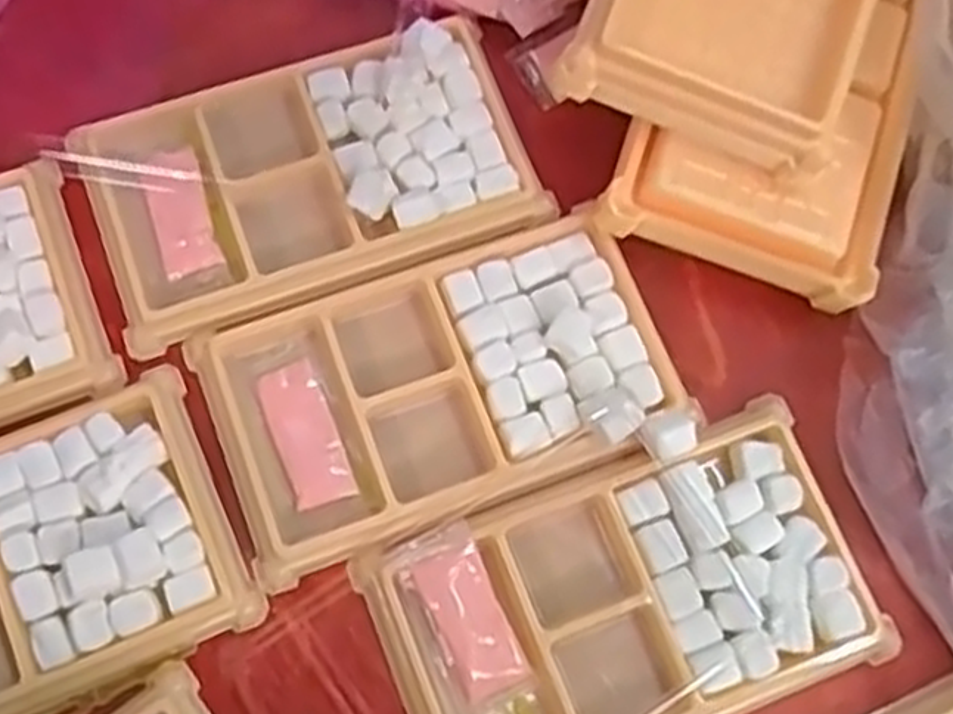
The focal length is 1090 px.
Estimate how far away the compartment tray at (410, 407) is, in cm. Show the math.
Edge pixels: (228, 472), (656, 329)
Real size ≈ 13.5 cm
Size in the image = √((656 - 228)² + (472 - 329)²) = 451 px
Depth = focal length × real size / size in the image = 1090 × 13.5 / 451 = 32.6 cm
